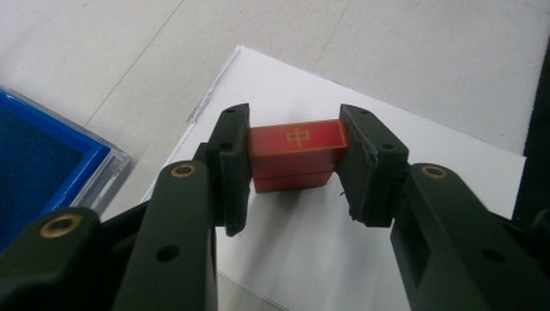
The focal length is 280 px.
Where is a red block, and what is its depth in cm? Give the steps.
Pixel: (295, 154)
Edges: (251, 160), (343, 151)
Apparent size = √((343 - 251)² + (160 - 151)²) = 92 px
Real size ≈ 3.3 cm
Depth = focal length · real size / apparent size = 280 · 3.3 / 92 = 10.0 cm
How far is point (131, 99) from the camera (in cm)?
14.8
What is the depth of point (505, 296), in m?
0.045
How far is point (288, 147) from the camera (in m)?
0.098
